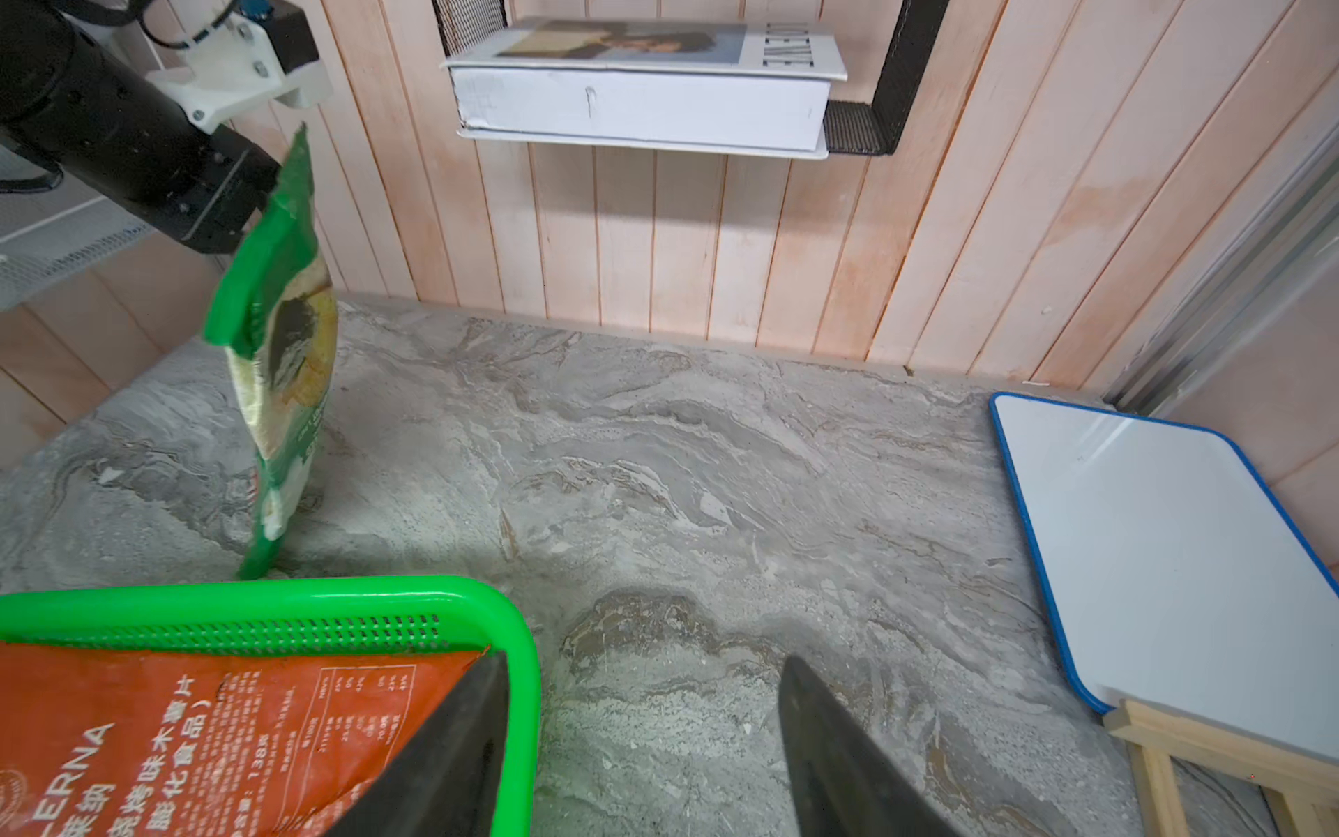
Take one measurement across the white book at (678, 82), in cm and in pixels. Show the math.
Actual size ≈ 25.6 cm
Opposite edges: (450, 70), (829, 91)
Size in pixels = √((829 − 450)² + (91 − 70)²) = 380 px
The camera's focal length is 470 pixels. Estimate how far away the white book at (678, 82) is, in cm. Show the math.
Depth = focal length × actual size ÷ size in pixels = 470 × 25.6 ÷ 380 = 31.7 cm
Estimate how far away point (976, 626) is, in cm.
36.1
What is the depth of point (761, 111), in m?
0.309
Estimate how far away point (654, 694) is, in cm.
33.1
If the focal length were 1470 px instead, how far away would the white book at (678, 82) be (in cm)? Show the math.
Depth = focal length × actual size ÷ size in pixels = 1470 × 25.6 ÷ 380 = 99.0 cm
